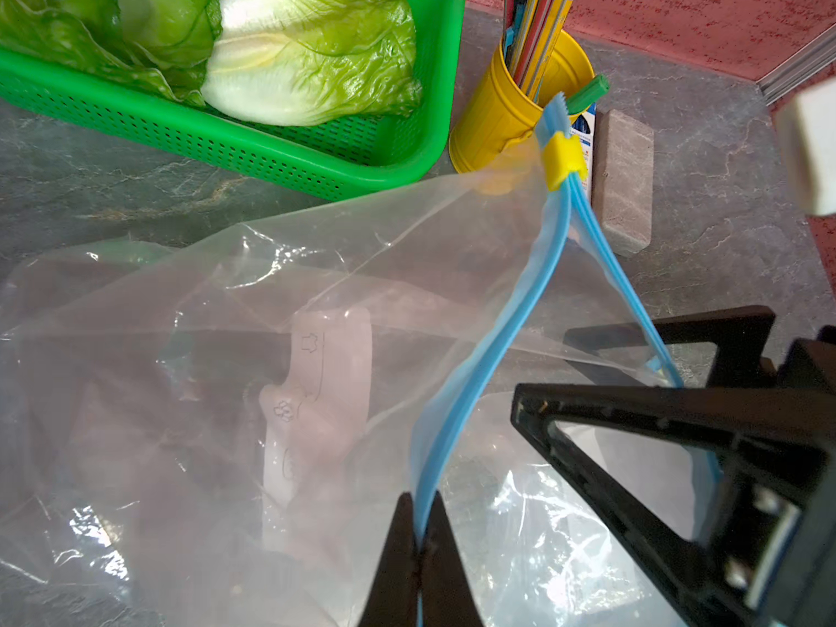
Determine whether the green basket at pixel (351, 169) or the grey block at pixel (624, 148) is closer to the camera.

green basket

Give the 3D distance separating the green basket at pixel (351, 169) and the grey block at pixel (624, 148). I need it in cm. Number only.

35.0

